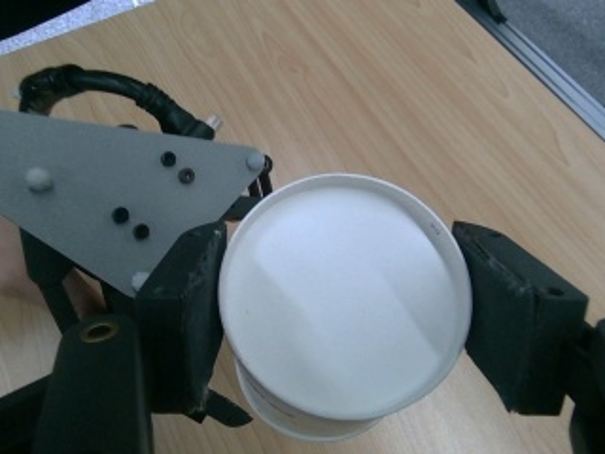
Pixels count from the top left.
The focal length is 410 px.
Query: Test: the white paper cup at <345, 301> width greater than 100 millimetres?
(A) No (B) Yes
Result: A
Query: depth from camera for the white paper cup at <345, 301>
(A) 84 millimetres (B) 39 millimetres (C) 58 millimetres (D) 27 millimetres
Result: A
